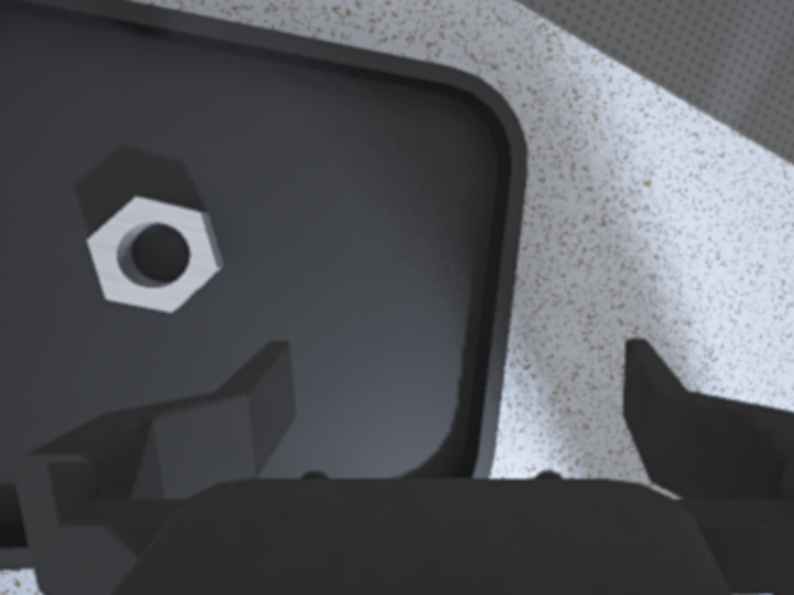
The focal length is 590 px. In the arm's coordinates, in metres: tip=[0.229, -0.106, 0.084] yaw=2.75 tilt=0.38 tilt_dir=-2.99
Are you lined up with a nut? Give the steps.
Nut: at (127, 273)
Going straight down, the gripper lands at: (383, 305)
Error right in the picture ≈ -0.097 m
Error up in the picture ≈ 0.020 m
Picture right, in the arm's axes = (cos(yaw), sin(yaw)) = (cos(2.75), sin(2.75)) = (-0.924, 0.382)
Picture up, in the arm's axes = (-sin(yaw), cos(yaw)) = (-0.382, -0.924)
Move = error right * picture right + error up * picture up = -0.097 * (-0.924, 0.382) + 0.020 * (-0.382, -0.924) = (0.082, -0.056) m
Goal = tip + move = (0.229, -0.106) + (0.082, -0.056) = (0.311, -0.162) m
Distance to move = sqrt(0.082^2 + (-0.056)^2) = 0.099 m
Lined up (within 0.02 m)? 0.099 >= 0.02, so no
